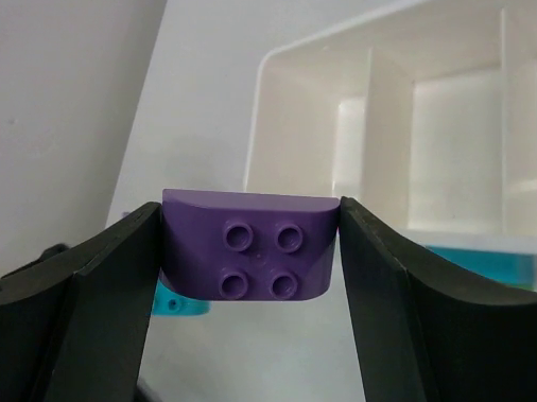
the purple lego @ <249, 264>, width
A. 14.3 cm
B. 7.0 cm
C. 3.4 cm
C
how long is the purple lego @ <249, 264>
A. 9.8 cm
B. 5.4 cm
B
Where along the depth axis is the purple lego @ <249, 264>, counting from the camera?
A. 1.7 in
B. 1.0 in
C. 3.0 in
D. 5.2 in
D
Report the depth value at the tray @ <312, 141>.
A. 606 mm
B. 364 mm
B
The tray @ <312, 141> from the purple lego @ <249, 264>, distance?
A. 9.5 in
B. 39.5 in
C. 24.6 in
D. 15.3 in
A
